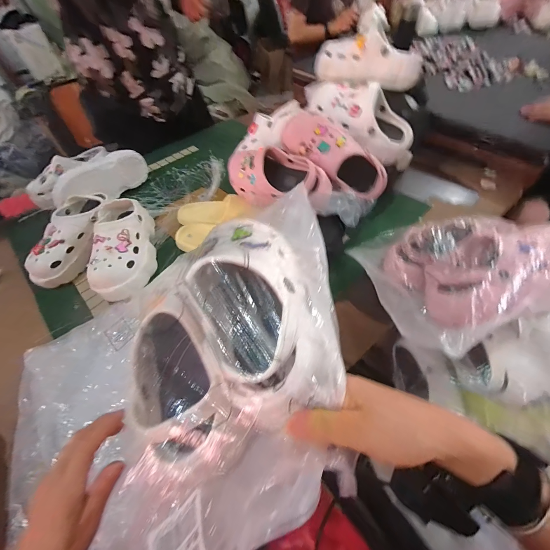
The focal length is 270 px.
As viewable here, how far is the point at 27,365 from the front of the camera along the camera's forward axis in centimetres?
50.2

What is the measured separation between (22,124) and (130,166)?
2074 mm

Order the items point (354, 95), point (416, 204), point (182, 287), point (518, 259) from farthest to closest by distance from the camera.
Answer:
point (416, 204) > point (354, 95) > point (518, 259) > point (182, 287)

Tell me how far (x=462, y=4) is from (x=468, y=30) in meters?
0.117

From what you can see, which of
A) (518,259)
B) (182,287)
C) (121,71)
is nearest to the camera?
(182,287)

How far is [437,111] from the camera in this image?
0.960 metres

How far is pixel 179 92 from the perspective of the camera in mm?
929

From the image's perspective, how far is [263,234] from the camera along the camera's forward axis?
0.326 meters

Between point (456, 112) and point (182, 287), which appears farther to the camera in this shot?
point (456, 112)

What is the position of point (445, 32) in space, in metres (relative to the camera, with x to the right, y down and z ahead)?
(0.832, -1.182, 1.323)

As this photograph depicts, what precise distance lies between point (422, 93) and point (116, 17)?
2.832ft

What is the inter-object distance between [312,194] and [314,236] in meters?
0.273

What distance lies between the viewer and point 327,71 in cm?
71.8

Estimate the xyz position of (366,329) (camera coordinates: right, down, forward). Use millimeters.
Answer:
(165, 98, 489)

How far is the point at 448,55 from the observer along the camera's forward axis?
3.632ft

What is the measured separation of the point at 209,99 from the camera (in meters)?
1.398

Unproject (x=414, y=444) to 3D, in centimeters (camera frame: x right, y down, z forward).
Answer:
(9.0, 11.0, 17.6)

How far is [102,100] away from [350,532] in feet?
3.975

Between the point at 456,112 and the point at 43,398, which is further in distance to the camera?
the point at 456,112

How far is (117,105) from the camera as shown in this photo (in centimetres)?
86.2

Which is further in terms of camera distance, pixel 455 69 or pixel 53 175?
pixel 455 69

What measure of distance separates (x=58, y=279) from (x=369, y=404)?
0.729 m

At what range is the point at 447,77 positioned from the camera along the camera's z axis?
1.002 m
